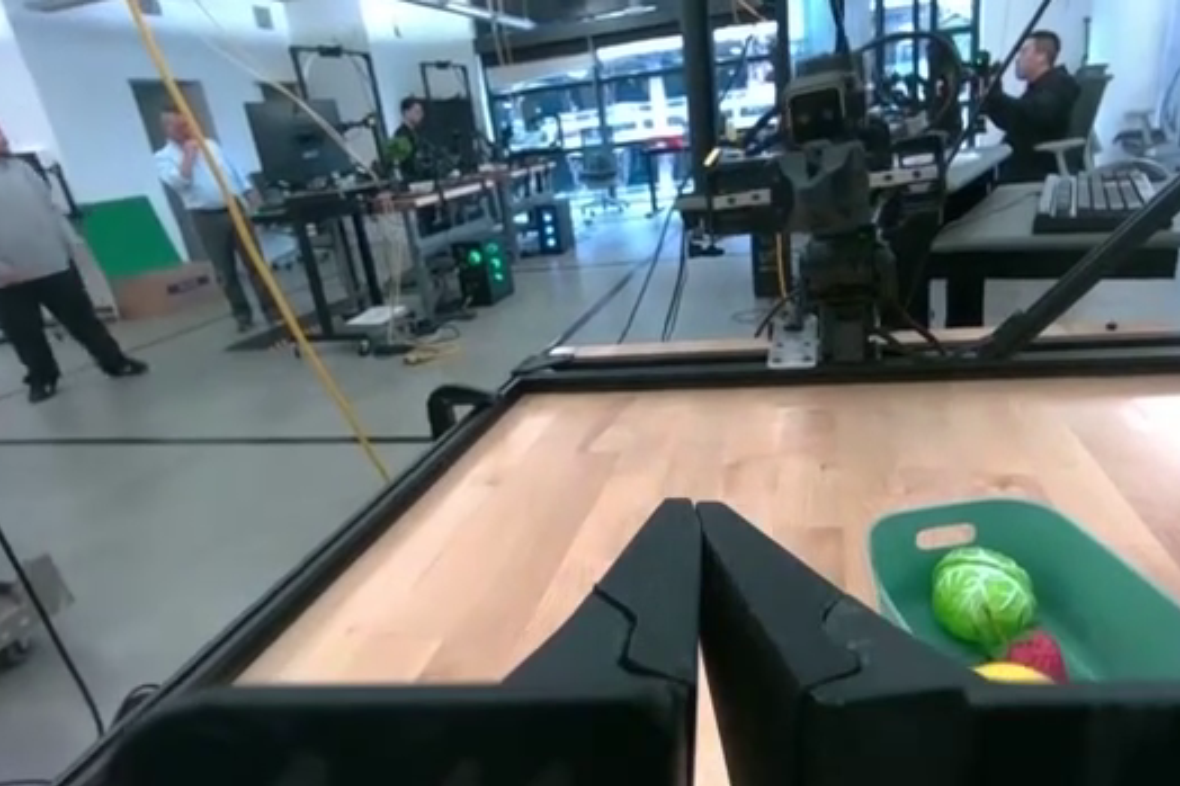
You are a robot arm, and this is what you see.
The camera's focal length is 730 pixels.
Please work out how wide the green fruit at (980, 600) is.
It measures about 2.1 in.
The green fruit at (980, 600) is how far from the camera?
Depth: 13.8 in.
